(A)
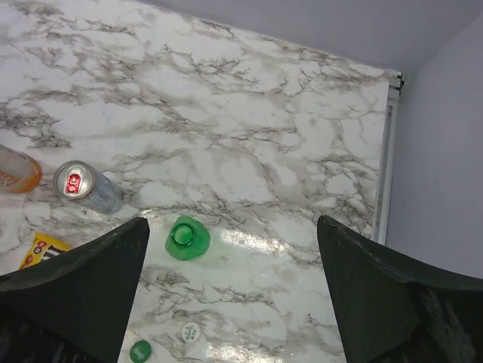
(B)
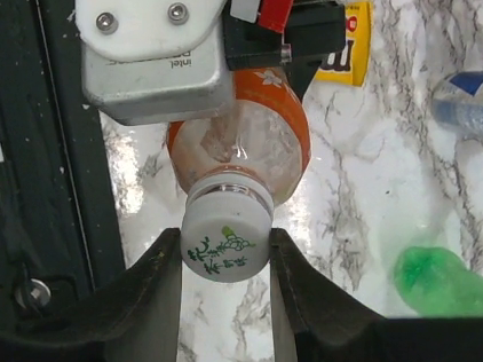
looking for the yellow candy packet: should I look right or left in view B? right
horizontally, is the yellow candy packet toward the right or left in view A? left
